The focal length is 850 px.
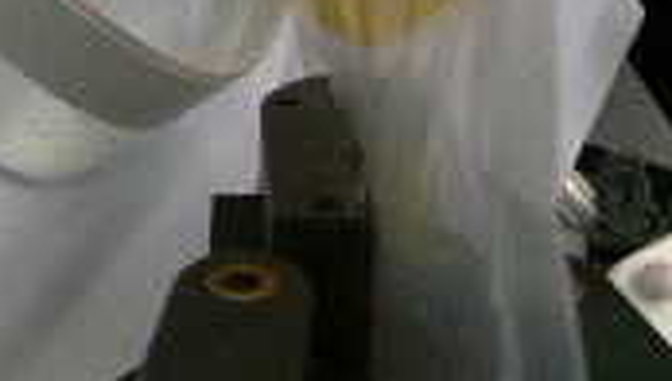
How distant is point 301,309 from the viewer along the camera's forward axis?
0.073 m

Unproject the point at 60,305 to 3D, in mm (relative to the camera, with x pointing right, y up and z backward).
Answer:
(-86, -36, -259)

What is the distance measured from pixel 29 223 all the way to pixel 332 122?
0.590 ft

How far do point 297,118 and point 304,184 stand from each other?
0.060 ft

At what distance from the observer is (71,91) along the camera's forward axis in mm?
195

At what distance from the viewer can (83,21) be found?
172mm

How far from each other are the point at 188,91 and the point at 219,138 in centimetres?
12.0

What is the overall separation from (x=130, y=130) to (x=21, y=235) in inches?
2.73

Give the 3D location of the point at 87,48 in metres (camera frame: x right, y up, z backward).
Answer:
(-0.055, 0.031, -0.179)

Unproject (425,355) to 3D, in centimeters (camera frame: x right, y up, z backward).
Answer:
(0.8, -1.5, -8.1)

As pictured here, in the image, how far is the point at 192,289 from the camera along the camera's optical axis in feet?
0.244

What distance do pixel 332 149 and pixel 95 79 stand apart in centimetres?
10.8

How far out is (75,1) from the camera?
170 millimetres

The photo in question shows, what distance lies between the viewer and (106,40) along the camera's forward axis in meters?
0.176

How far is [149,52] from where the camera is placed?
0.179 metres

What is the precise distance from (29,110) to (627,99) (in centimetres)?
149.9

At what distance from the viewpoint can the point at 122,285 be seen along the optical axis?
0.274 metres

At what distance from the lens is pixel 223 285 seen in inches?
3.03
